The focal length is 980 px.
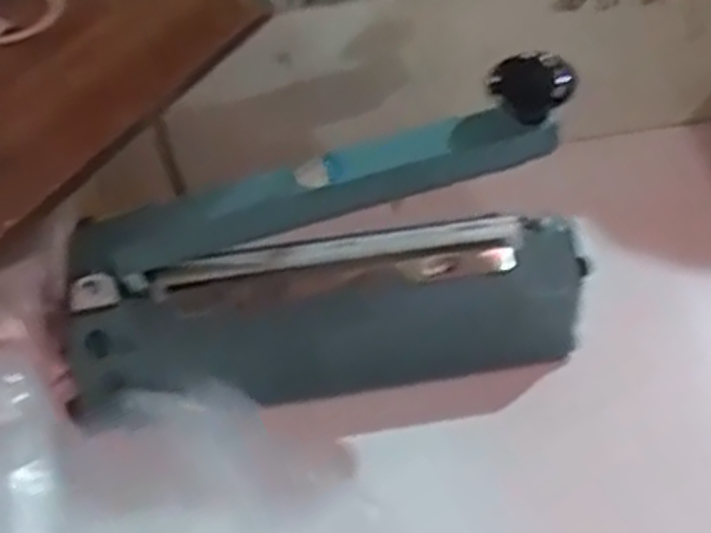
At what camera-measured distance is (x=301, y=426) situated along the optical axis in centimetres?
57.2

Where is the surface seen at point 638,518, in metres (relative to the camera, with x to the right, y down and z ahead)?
(0.157, 0.141, 0.544)

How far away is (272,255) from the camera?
0.56 metres

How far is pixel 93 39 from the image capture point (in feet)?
1.88

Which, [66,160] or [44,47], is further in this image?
[44,47]

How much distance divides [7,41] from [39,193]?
0.457 feet

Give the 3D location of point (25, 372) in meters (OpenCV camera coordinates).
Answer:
(-0.177, 0.057, 0.527)

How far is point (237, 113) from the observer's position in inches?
25.62

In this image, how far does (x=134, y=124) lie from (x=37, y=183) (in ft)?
0.21

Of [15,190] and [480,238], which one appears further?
[480,238]

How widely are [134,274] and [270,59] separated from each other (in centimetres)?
18.9

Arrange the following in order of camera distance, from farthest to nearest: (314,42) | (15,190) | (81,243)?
(314,42) → (81,243) → (15,190)

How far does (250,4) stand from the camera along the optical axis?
615mm

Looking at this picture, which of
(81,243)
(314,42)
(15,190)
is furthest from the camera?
(314,42)

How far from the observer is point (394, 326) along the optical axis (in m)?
0.59

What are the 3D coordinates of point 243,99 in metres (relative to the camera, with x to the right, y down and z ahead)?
(-0.074, -0.111, 0.651)

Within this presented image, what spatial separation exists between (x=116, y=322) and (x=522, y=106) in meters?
0.25

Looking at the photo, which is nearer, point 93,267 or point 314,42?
point 93,267

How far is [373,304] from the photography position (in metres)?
0.58

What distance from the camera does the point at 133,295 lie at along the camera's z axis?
54.7 cm

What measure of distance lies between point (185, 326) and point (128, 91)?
13.5cm

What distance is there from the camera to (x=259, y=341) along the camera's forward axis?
56.9 centimetres

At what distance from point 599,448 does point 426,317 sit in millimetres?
126
